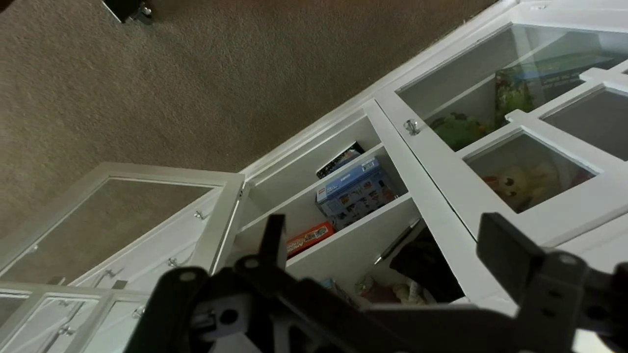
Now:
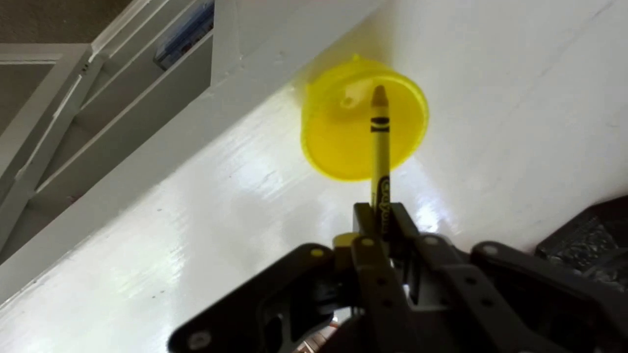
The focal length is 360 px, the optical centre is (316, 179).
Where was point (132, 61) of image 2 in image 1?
[293, 198]
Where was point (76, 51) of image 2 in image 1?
[232, 178]
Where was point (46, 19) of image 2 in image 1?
[214, 152]
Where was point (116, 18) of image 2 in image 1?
[265, 156]
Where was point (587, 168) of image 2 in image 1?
out of view
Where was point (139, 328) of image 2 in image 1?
out of view
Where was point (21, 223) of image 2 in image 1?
hidden
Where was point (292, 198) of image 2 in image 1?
out of view
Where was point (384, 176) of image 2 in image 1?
out of view
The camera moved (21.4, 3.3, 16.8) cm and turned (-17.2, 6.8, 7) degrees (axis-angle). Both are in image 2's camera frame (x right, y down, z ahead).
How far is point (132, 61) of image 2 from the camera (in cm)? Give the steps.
In image 1: (293, 198)
Lens distortion: small
With the camera's turn undone = (293, 198) rotated by (17.2, -6.8, -7) degrees = (244, 93)
Disparity in x = 244 - 132 = 112 px
Pixels from centre = 244 - 316 = -72 px
Depth = (focal length * move right - pixels from centre * move ahead) / disparity = (360 * 21.4 - (-72) * 16.8) / 112 = (7704 - (-1209.6)) / 112 = 8913.6 / 112 = 79.6 cm
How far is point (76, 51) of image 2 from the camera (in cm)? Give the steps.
In image 1: (232, 178)
Lens distortion: small
With the camera's turn undone = (232, 178) rotated by (17.2, -6.8, -7) degrees = (174, 79)
Disparity in x = 174 - 76 = 98 px
Pixels from centre = 174 - 316 = -142 px
Depth = (focal length * move right - pixels from centre * move ahead) / disparity = (360 * 21.4 - (-142) * 16.8) / 98 = (7704 - (-2385.6)) / 98 = 10089.6 / 98 = 103.0 cm
